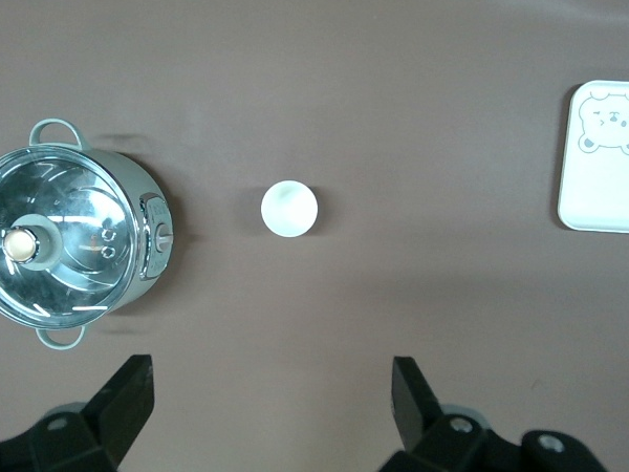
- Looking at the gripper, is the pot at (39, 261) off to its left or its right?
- left
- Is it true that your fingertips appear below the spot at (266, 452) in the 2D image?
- no
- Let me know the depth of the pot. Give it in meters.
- ~0.481 metres
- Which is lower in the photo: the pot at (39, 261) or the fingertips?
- the fingertips
